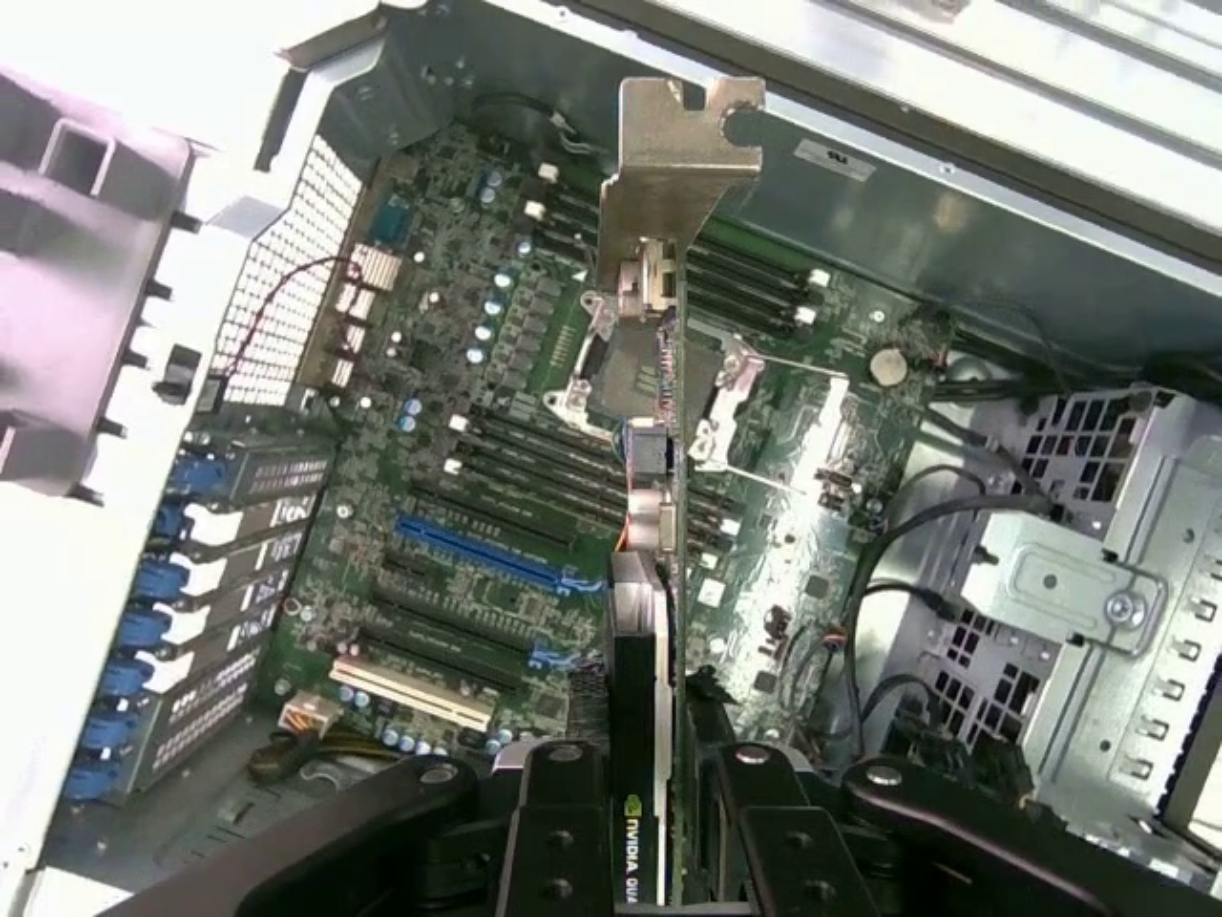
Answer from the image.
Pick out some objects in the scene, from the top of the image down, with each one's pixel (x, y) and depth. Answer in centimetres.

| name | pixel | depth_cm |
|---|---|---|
| black cable | [568, 134] | 36.1 |
| black cable | [969, 341] | 41.3 |
| silver metal bracket | [741, 367] | 39.2 |
| black cable | [1194, 375] | 33.5 |
| black cable | [991, 388] | 41.7 |
| silver metal bracket | [569, 404] | 39.4 |
| black cable | [974, 440] | 41.7 |
| black cable | [873, 553] | 39.8 |
| silver metal bracket | [1051, 581] | 32.6 |
| green motherboard | [447, 593] | 39.8 |
| black cable | [944, 608] | 41.7 |
| black cable | [888, 684] | 39.8 |
| black cable | [287, 751] | 35.0 |

